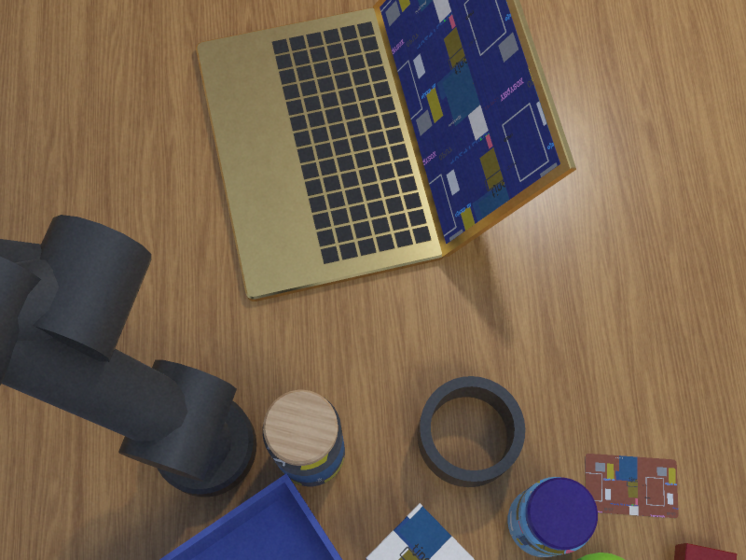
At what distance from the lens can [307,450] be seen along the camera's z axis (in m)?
0.73

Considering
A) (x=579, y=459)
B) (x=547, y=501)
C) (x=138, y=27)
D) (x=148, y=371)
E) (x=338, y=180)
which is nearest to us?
(x=148, y=371)

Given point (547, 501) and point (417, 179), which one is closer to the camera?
point (547, 501)

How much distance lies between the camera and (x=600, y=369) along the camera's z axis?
0.91 metres

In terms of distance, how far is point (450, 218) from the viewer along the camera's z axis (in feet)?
3.02

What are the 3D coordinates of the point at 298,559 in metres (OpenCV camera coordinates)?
(-0.068, 0.254, 0.846)

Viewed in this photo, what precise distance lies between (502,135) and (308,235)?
0.720ft

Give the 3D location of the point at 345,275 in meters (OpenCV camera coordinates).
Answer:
(-0.027, -0.004, 0.924)

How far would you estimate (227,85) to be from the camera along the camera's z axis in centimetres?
99.2

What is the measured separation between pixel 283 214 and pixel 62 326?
387 mm

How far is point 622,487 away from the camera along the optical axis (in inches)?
34.25

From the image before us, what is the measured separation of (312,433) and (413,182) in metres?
0.32

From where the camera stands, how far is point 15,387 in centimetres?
61.2

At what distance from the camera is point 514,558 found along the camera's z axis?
85.0cm

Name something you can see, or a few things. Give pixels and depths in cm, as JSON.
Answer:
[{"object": "jar", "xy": [553, 517], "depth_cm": 76.0}]

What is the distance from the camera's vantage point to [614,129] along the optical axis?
3.250 ft

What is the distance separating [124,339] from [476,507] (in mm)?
377

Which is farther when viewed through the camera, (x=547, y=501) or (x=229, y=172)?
(x=229, y=172)
